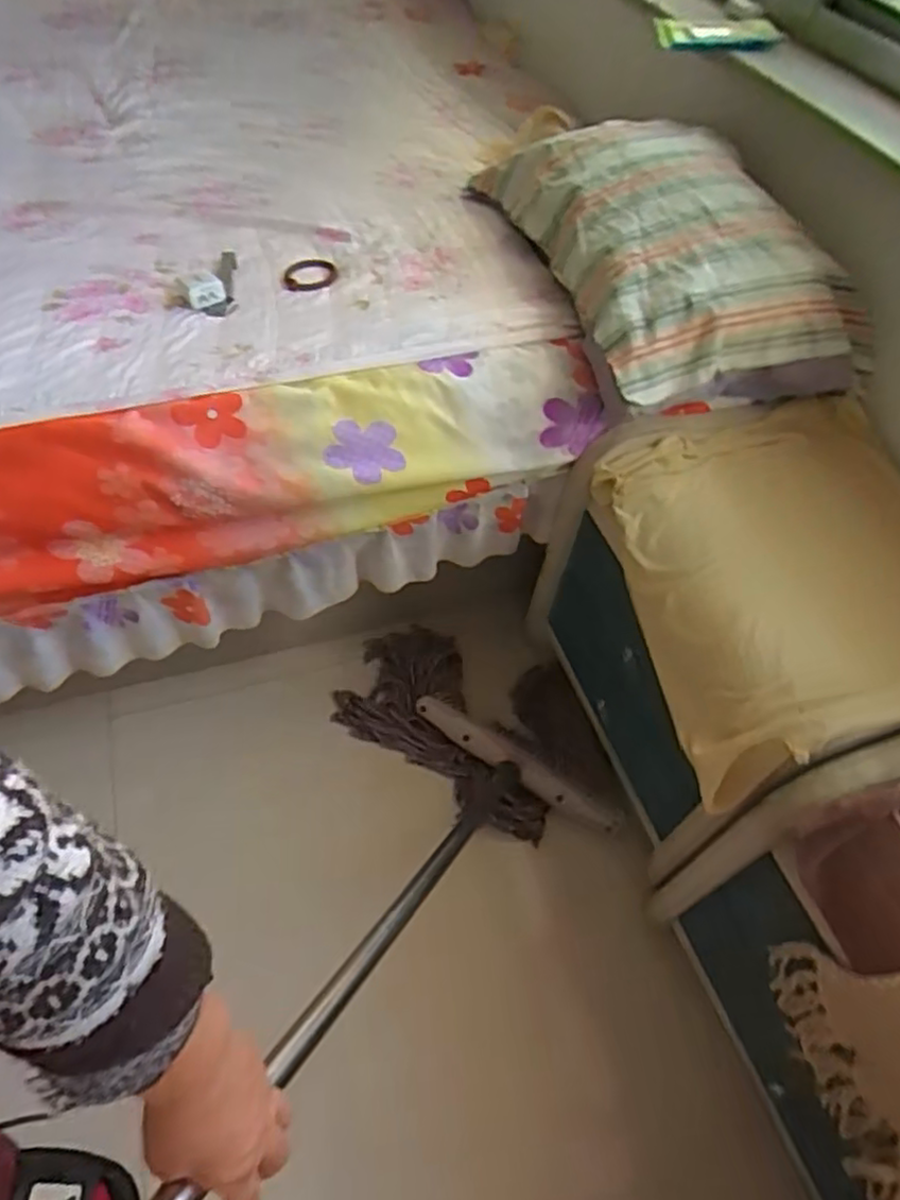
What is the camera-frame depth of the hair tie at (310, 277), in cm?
104.5
